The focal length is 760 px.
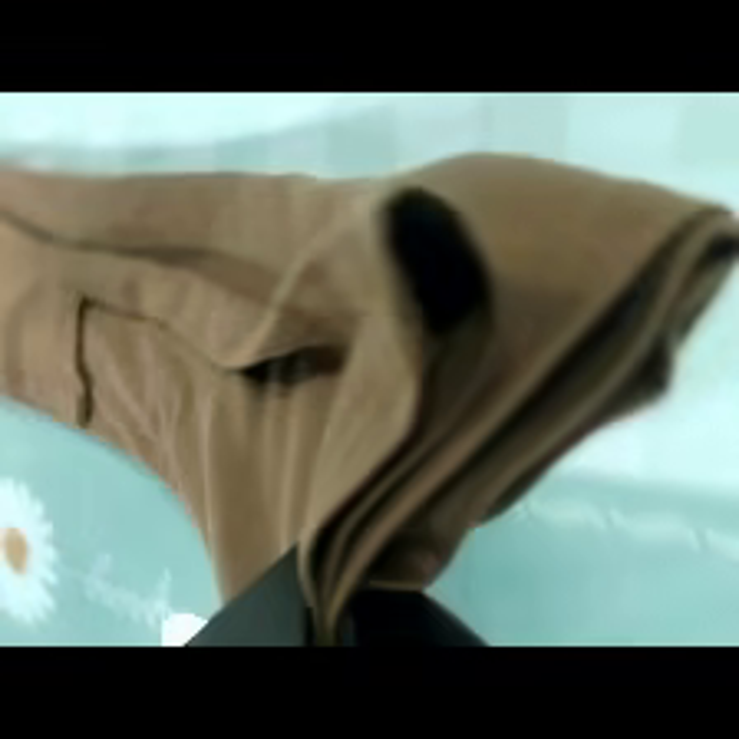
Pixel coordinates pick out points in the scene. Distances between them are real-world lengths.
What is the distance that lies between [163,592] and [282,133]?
0.304m

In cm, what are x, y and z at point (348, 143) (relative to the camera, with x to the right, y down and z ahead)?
(1.3, -12.7, 35.8)

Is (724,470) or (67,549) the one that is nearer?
(724,470)

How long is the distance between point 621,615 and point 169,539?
11.30 inches

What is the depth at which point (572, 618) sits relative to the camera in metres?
0.331

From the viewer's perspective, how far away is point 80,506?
554mm

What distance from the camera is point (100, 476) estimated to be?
53.4cm

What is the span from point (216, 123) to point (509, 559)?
273 millimetres

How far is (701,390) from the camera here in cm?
28.2

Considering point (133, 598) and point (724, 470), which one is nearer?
point (724, 470)

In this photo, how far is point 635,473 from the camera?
0.303 metres

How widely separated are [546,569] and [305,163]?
0.740 feet

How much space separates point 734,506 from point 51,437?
0.454m

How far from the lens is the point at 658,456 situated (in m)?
0.296

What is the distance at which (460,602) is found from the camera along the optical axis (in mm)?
364

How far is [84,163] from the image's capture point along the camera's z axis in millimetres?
490

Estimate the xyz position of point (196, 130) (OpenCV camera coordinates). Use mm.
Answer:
(-69, -156, 420)

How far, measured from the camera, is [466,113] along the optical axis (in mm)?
317

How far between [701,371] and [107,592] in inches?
16.77

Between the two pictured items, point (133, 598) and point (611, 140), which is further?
point (133, 598)

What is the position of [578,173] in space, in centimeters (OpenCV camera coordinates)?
(10.0, -9.2, 29.4)
